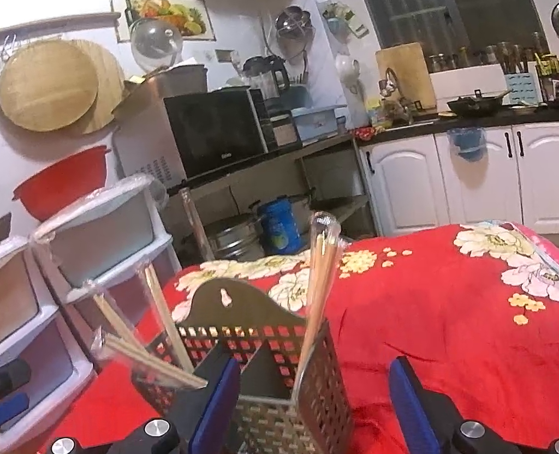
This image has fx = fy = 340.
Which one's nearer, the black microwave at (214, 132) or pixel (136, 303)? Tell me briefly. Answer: Looking at the black microwave at (214, 132) and pixel (136, 303), the camera sits closer to pixel (136, 303).
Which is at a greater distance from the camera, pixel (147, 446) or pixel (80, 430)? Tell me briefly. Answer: Between pixel (147, 446) and pixel (80, 430), the more distant from the lens is pixel (80, 430).
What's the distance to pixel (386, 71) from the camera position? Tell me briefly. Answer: Along the camera's viewing axis, pixel (386, 71) is 179.8 cm out.
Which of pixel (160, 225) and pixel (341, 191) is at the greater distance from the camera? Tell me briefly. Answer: Looking at pixel (160, 225) and pixel (341, 191), the one further back is pixel (341, 191).
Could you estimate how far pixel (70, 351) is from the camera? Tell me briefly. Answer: From the lens, pixel (70, 351) is about 65.5 cm away.
